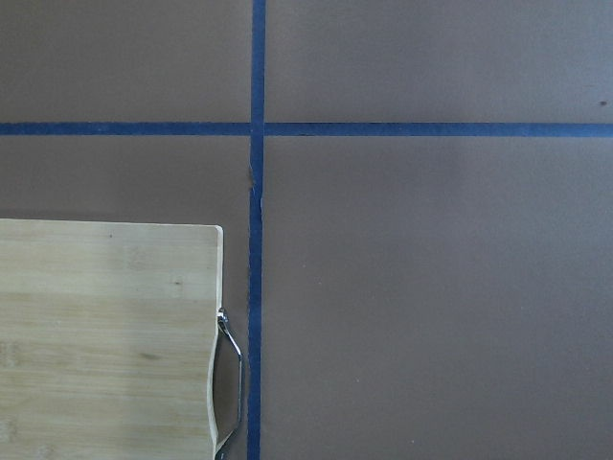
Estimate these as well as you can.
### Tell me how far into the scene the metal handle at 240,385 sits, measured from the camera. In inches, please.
13.5

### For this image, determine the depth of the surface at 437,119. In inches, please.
13.4

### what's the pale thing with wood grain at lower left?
a cutting board, likely bamboo

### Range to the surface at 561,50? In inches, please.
13.3

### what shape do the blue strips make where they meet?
a cross

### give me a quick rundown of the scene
A flat brownish-grey surface is divided by two crossing strips of blue tape. A light wooden board with a metal handle on its right side lies at the lower left, partly out of frame. The rest of the surface is mostly bare apart from a few small specks.

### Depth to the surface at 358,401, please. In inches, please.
13.5

